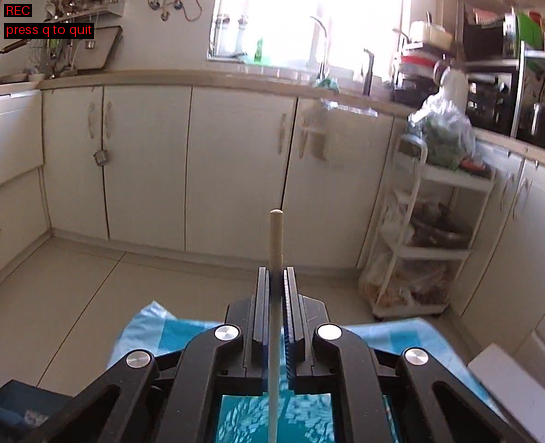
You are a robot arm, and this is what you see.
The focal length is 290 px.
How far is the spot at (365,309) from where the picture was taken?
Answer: 106.1 centimetres
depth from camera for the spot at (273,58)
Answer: 134.0 centimetres
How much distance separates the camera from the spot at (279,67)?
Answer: 133.9 centimetres
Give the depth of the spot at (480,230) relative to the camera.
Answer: 86.5 centimetres
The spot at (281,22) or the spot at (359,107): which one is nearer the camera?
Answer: The spot at (359,107)
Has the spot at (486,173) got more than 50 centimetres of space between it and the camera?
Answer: Yes
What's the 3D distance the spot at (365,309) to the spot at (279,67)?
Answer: 123.9 centimetres
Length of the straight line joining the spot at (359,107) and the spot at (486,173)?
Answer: 52.1 centimetres
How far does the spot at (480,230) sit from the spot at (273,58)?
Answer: 129.2 centimetres
